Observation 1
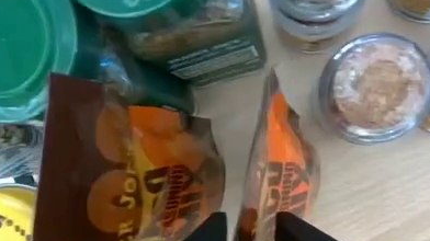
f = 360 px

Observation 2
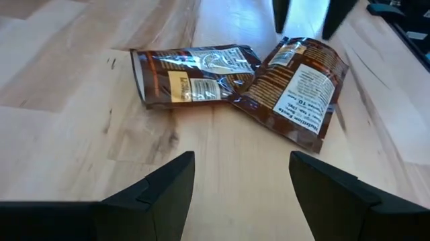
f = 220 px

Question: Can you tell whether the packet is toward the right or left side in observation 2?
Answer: right

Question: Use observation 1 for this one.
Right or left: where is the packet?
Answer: left

